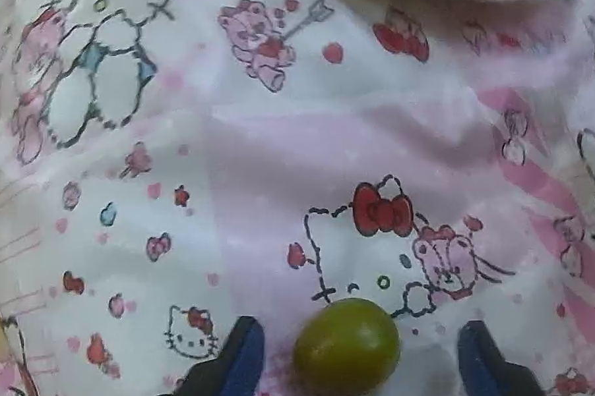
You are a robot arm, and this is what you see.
**Question:** Any idea how wide the green fruit at (347, 349) is?
**Answer:** around 3.2cm

**Question:** How distant is the green fruit at (347, 349) from the pink cartoon-cat cloth at (208, 126)?
**Answer:** around 9.0cm

**Question:** Could you estimate how far the green fruit at (347, 349) is from the camera?
**Answer:** around 11.2cm

